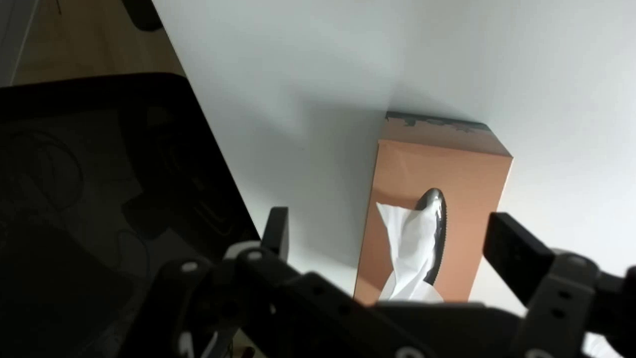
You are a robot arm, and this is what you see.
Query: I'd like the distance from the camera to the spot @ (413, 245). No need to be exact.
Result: 29 cm
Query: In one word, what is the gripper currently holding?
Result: Nothing
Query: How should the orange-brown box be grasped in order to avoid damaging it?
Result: Gently, by its opposite sides.
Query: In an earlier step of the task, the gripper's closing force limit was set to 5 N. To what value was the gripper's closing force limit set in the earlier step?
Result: The closing force limit was set to 5 N.
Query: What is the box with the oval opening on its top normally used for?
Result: Dispensing paper tissues.
